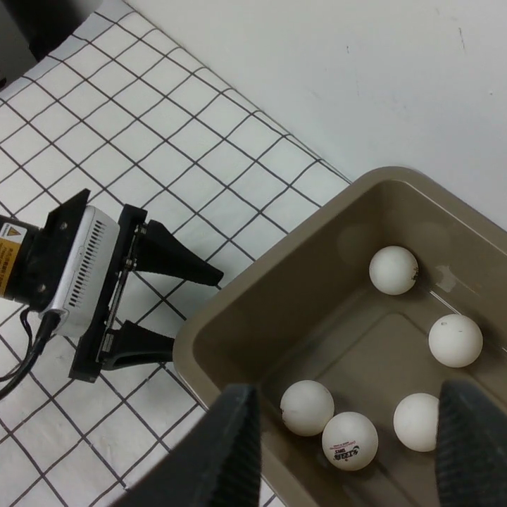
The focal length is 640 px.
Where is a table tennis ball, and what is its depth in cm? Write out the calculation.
Location: (306, 402)
Opposite edges: (289, 430), (322, 385)
Apparent span = √((322 − 289)² + (430 − 385)²) = 56 px
True span ≈ 3.9 cm
Depth = focal length × true span / apparent span = 640 × 3.9 / 56 = 44.6 cm
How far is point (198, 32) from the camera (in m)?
0.66
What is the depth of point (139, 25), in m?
0.76
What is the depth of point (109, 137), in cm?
67.2
